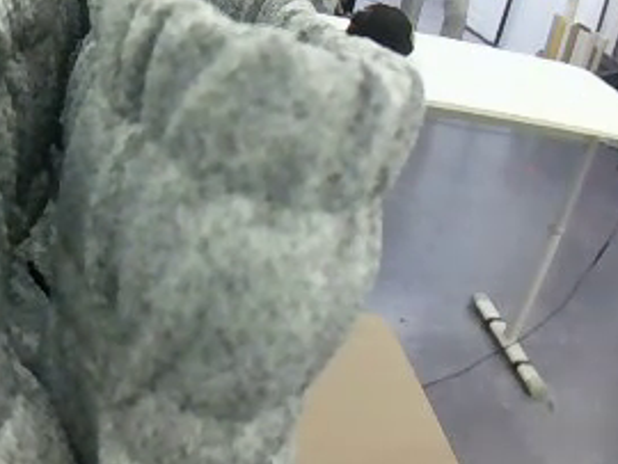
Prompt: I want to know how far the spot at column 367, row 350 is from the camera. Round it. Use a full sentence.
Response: The spot at column 367, row 350 appears at a camera distance of 0.93 m.

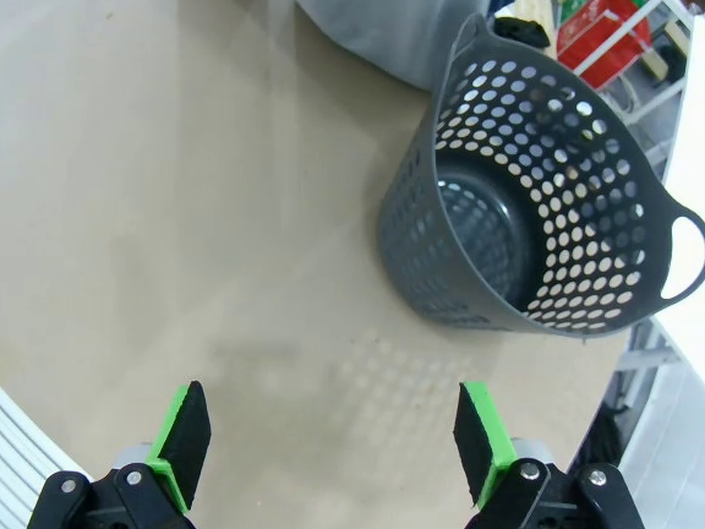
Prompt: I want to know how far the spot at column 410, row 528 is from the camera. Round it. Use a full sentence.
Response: The spot at column 410, row 528 appears at a camera distance of 0.41 m.

